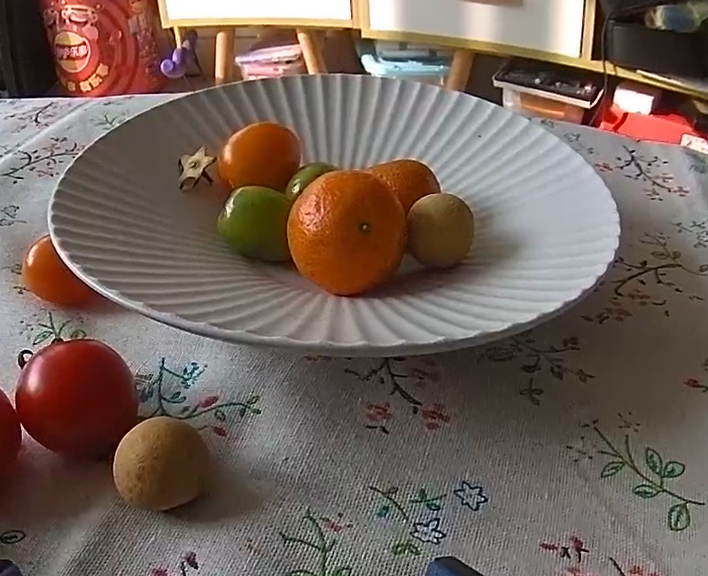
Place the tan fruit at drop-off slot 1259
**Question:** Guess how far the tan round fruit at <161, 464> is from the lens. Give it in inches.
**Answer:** 6.0

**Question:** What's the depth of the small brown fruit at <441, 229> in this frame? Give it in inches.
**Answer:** 8.8

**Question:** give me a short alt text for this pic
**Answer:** Colourful round fruit on and around a ribbed white dish on a floral tablecloth.

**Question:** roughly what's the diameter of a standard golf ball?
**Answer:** About 43 mm

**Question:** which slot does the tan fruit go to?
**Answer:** Slot 1259

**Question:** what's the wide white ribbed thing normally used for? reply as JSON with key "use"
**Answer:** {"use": "holding or serving food"}

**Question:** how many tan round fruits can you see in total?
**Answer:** There are two tan round fruits.

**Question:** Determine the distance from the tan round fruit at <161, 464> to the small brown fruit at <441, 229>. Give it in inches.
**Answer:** 4.8

